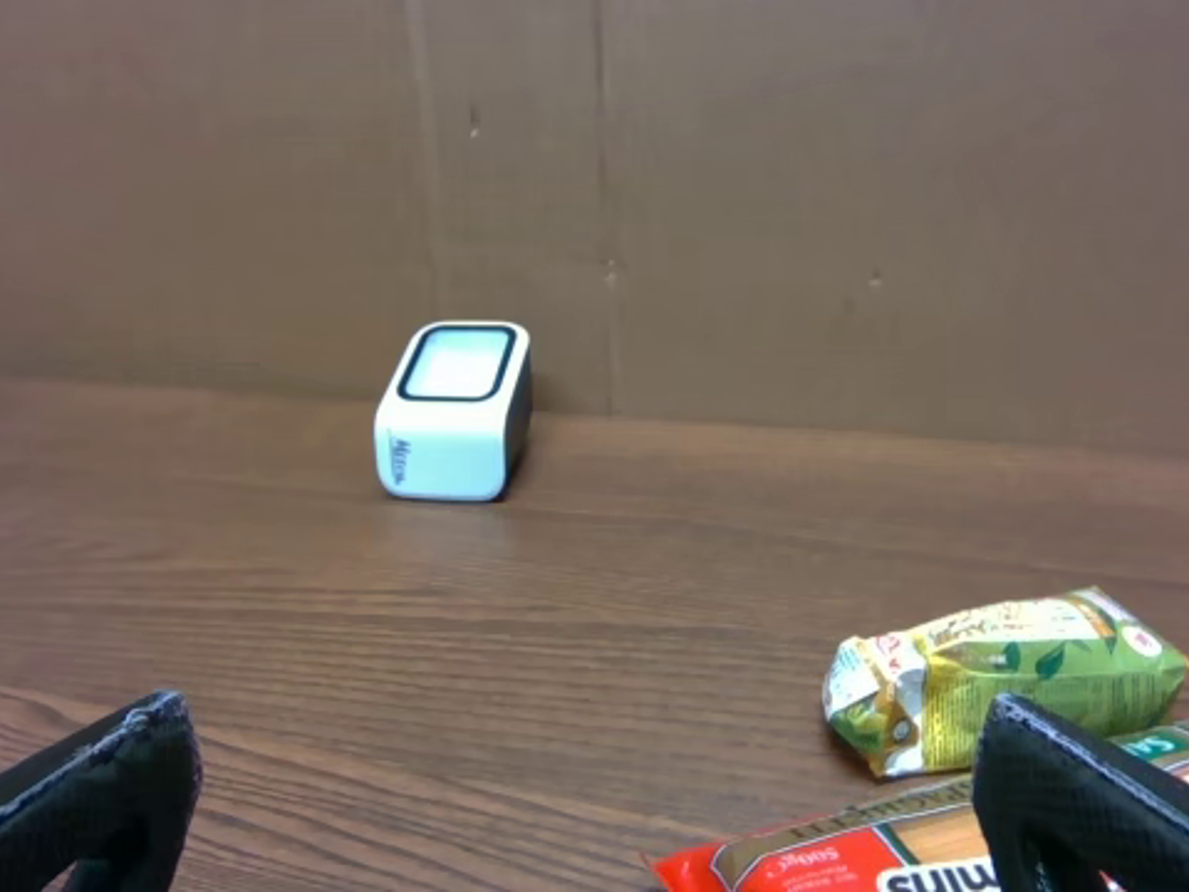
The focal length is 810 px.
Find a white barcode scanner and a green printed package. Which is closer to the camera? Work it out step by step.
White barcode scanner: pixel (454, 410), depth ≈ 52.3 cm
Green printed package: pixel (1061, 647), depth ≈ 31.1 cm
Comparison: 31.1 < 52.3
Answer: green printed package
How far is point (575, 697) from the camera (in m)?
0.366
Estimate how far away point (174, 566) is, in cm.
48.0
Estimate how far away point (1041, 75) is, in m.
0.483
